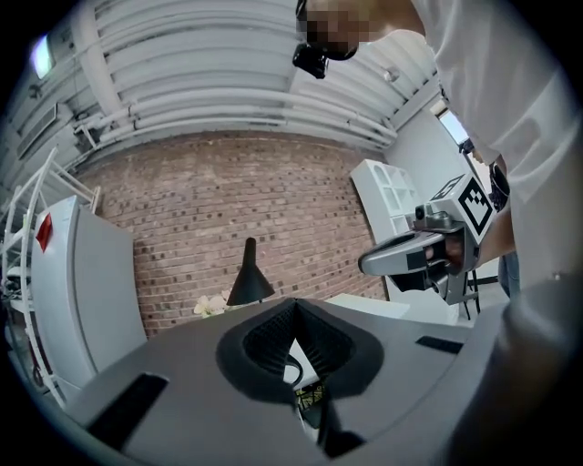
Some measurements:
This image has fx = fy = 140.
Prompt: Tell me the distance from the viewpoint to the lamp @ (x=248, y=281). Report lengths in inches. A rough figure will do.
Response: 14 inches

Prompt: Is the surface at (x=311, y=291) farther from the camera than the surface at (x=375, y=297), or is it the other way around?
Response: the surface at (x=375, y=297)

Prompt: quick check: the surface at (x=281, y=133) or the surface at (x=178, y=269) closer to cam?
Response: the surface at (x=178, y=269)

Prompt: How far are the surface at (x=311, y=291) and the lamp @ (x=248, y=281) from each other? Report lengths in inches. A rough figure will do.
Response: 32 inches

